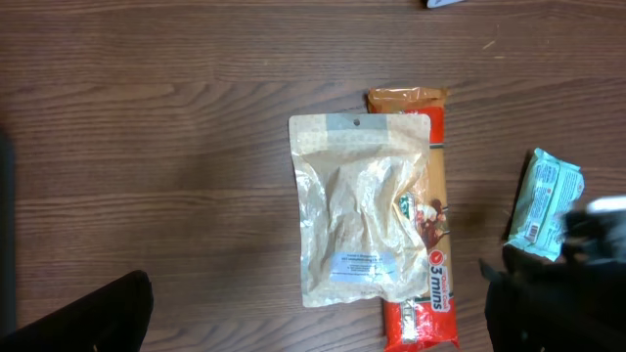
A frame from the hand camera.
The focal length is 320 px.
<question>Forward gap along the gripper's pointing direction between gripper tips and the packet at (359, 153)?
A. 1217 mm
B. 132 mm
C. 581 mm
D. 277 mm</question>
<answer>D. 277 mm</answer>
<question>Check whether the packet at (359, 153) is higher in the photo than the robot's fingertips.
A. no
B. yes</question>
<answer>B. yes</answer>
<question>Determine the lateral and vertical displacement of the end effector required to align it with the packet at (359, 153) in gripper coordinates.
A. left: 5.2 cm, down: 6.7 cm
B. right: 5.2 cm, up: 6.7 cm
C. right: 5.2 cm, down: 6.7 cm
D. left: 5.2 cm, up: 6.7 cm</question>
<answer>C. right: 5.2 cm, down: 6.7 cm</answer>
